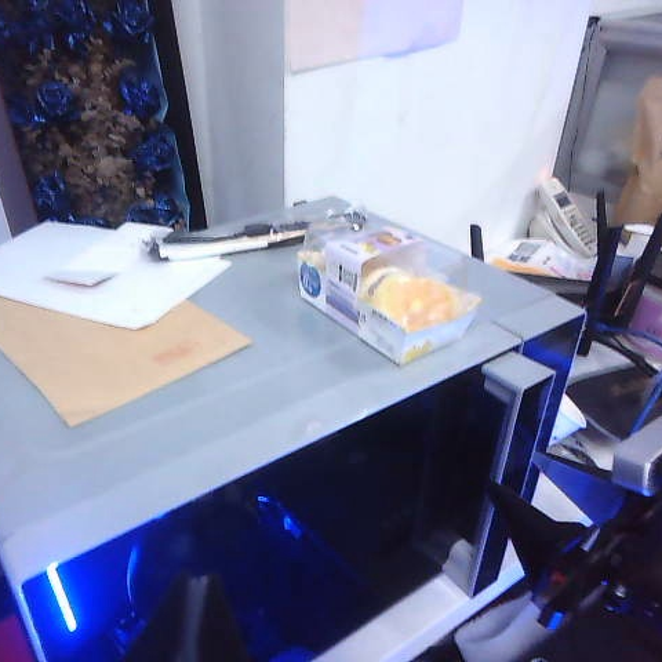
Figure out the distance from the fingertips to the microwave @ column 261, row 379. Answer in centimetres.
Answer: roughly 33.2 centimetres
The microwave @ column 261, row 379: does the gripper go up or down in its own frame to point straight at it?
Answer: down
